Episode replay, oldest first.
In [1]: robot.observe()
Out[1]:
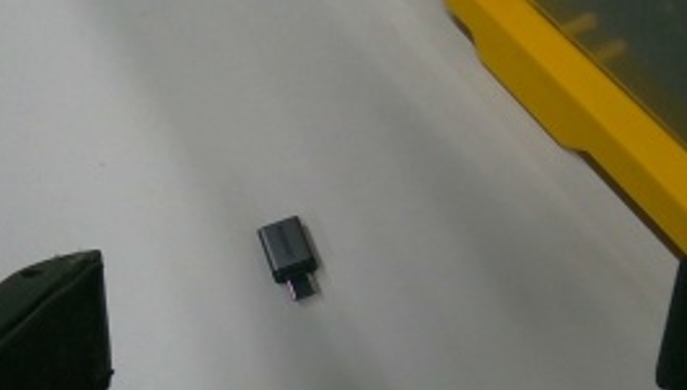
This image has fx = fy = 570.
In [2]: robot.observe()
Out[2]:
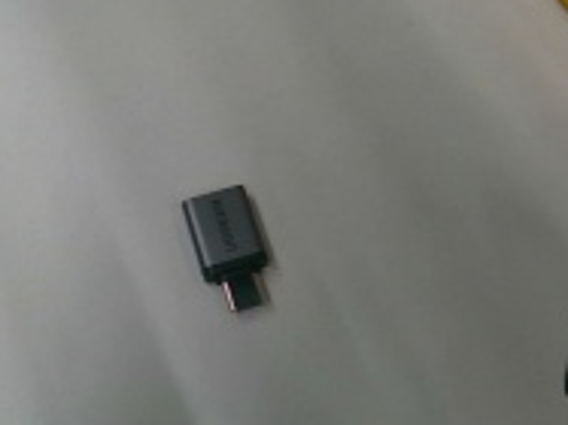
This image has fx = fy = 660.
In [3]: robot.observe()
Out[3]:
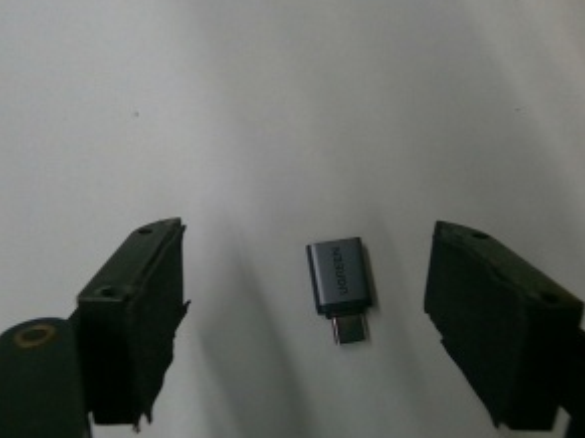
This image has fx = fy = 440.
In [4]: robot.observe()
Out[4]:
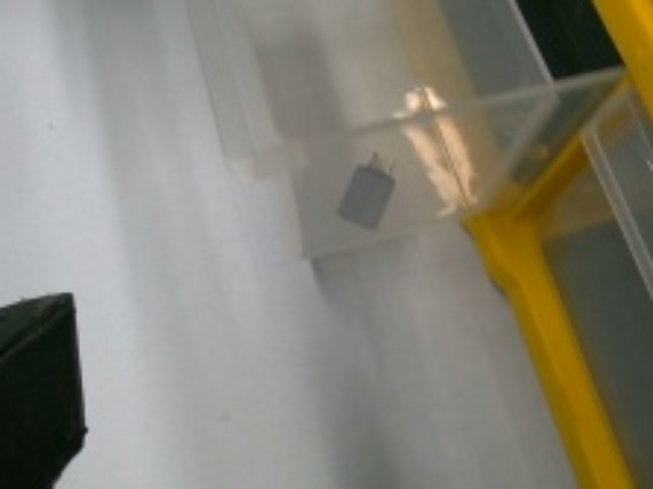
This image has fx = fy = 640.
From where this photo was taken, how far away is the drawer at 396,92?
about 27.1 cm

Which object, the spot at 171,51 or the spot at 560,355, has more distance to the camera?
the spot at 171,51

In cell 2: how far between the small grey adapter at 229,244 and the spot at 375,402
about 4.5 cm

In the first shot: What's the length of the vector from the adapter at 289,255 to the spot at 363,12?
about 11.7 cm

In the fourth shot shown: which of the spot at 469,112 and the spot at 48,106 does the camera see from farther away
the spot at 48,106

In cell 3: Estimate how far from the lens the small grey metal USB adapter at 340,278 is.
about 11.4 cm

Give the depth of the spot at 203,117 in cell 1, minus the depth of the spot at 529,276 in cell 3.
13.9 cm

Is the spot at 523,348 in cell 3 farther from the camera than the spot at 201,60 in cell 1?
no

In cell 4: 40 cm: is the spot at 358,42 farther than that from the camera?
no

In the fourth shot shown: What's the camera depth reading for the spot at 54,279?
about 23.2 cm

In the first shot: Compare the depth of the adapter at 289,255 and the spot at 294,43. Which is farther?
the spot at 294,43

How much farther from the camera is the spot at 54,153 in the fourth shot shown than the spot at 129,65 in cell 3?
11.5 cm

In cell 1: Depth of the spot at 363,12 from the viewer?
about 24.2 cm

